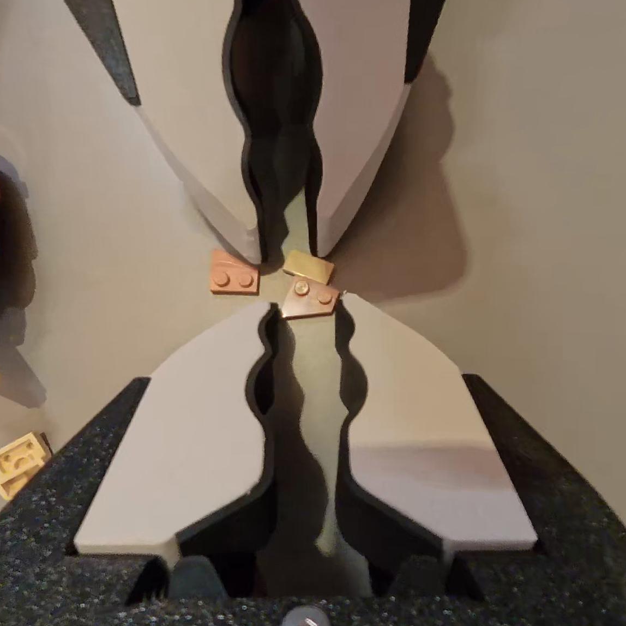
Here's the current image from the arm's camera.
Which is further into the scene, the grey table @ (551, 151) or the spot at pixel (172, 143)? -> The grey table @ (551, 151)
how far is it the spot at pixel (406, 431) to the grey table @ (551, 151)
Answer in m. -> 0.13 metres
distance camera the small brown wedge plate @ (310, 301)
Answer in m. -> 0.15 metres
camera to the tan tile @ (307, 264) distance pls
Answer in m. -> 0.15 metres
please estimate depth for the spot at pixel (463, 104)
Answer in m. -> 0.16 metres
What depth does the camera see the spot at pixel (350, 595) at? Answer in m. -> 0.13 metres
